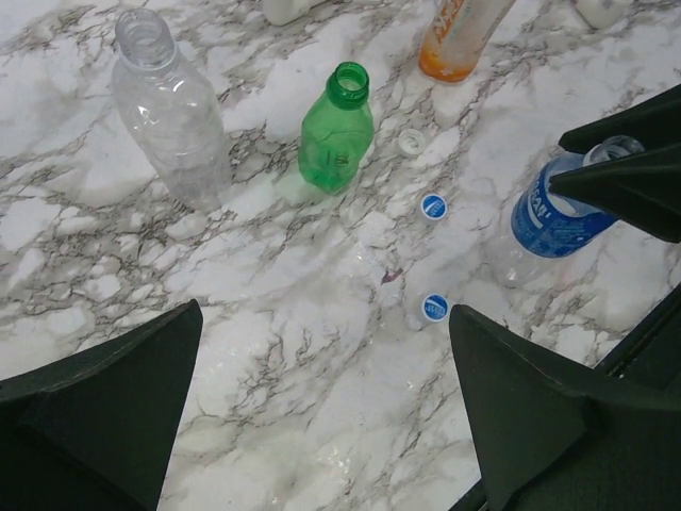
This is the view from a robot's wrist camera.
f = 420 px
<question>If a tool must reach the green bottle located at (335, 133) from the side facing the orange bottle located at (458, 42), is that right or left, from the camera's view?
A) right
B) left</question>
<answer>A</answer>
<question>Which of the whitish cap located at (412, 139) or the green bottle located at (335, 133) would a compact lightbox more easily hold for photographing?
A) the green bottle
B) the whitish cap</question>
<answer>B</answer>
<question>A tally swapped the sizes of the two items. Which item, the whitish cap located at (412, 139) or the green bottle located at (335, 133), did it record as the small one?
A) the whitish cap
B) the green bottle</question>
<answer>B</answer>
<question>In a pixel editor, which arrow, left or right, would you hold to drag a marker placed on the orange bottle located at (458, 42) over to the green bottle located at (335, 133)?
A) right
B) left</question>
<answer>B</answer>
